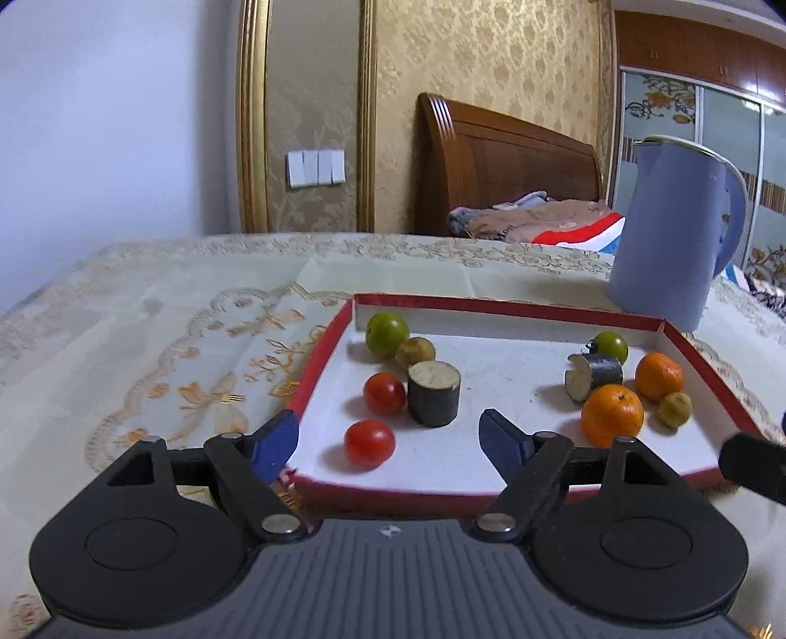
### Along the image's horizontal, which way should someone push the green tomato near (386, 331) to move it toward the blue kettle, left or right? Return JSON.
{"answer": "right"}

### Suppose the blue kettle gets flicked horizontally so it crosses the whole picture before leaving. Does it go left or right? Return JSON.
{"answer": "left"}

